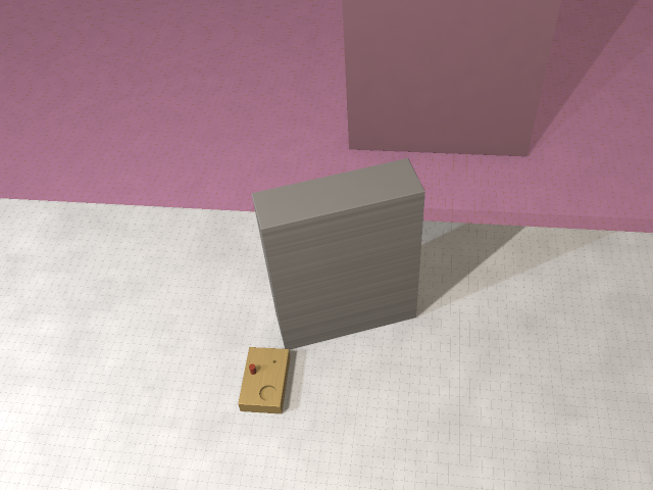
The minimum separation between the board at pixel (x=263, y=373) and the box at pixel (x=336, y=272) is 8 millimeters.
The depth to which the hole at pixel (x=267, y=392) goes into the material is 4 millimeters.
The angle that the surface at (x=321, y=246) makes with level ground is 90°.
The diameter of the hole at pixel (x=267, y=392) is 21 millimeters.
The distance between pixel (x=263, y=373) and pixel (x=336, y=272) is 165 millimeters.
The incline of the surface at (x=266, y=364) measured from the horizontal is 0°.
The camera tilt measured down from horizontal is 50°.
